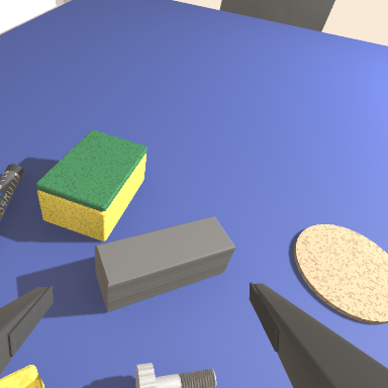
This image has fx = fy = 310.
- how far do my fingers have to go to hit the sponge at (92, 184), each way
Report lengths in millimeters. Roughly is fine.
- left: 51 mm, up: 35 mm, forward: 103 mm
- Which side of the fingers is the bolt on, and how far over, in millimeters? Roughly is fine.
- right: 11 mm
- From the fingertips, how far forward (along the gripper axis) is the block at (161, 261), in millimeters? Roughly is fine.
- approx. 61 mm
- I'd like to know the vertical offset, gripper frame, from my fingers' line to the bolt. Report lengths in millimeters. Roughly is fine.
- down: 61 mm
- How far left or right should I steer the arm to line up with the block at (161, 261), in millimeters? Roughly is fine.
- right: 2 mm
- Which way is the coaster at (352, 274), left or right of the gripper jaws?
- right
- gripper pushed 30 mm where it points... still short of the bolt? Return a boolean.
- false
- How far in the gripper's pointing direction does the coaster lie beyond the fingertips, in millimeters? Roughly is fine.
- approx. 110 mm
